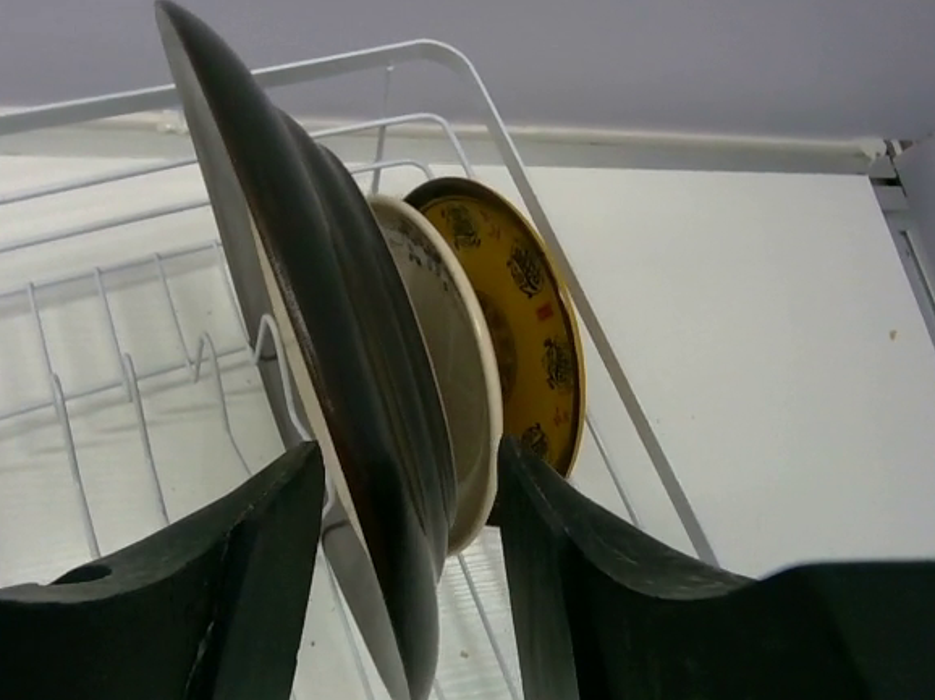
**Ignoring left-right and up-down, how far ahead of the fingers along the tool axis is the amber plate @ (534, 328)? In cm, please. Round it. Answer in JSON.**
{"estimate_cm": 9}

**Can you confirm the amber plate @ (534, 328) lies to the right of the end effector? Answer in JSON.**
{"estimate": true}

